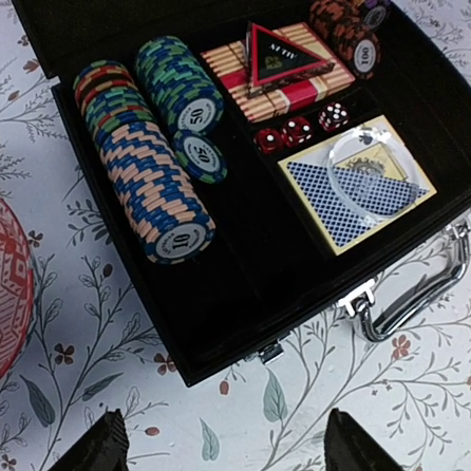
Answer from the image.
(1) Quick one: in the hand's frame, is the red triangle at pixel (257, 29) up or down from the tool line, and how far?
Solution: 131 mm up.
(2) So is the red triangle left of the fingers, or right of them?
Solution: Right.
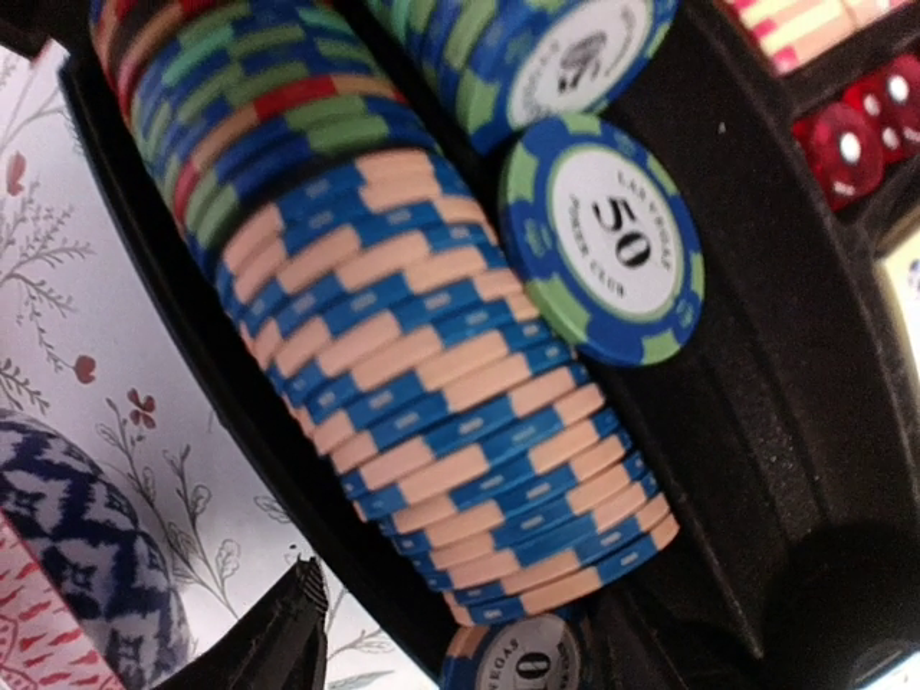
(3) Quick one: in the hand's frame, is the black case at pixel (778, 430) up or down from the tool line, and how far?
Solution: 35 mm up.
(4) So is the black case at pixel (778, 430) left of the fingers, or right of them?
Solution: Right.
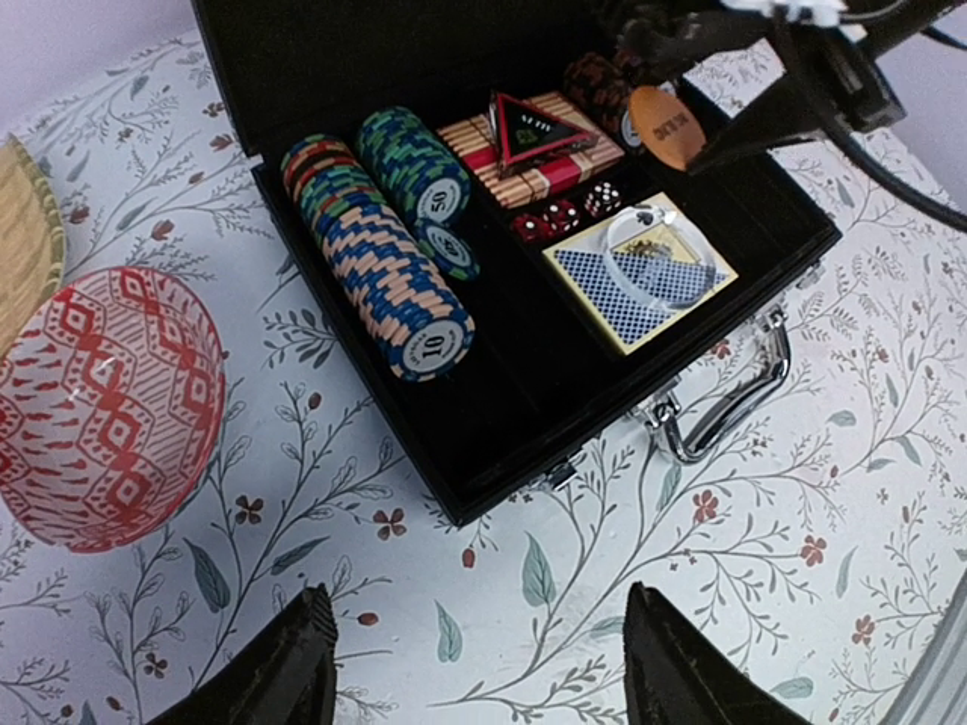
(5) Quick one: in the hand's frame, is the red triangle up or down from the tool line, and how far?
Solution: 95 mm up.
(6) So is the red triangle left of the fingers, or right of them?
Solution: Right.
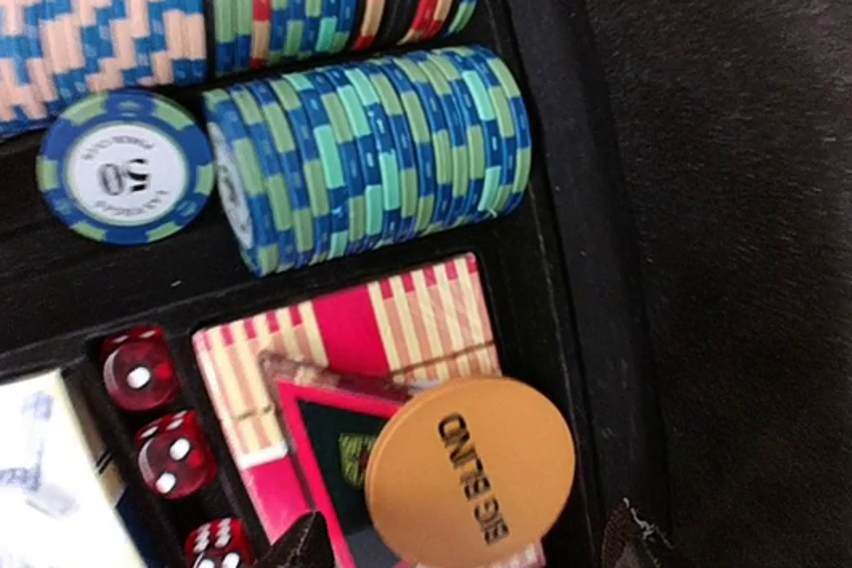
(7) Quick one: in the hand's frame, is the blue disc at pixel (125, 161) up or down from the tool line, and how far?
Solution: 64 mm up.
(8) So is the blue disc at pixel (125, 161) left of the fingers, or right of them?
Solution: Left.
